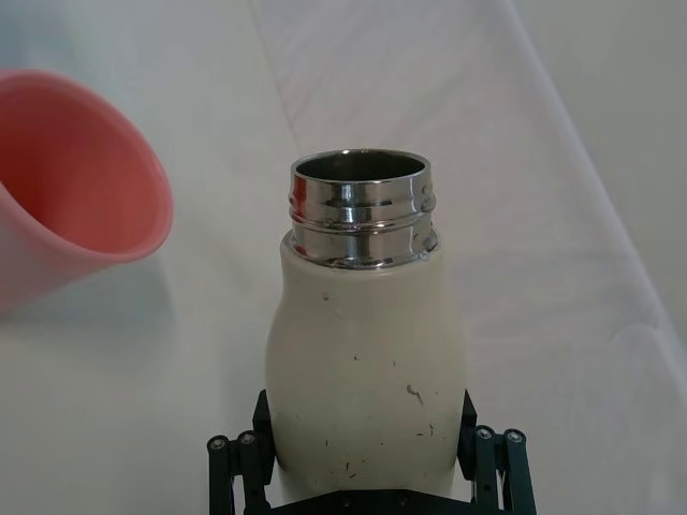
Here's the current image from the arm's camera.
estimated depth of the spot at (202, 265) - 0.305 meters
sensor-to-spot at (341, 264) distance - 0.114 meters
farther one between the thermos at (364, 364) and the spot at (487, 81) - The spot at (487, 81)
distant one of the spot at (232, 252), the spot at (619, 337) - The spot at (619, 337)
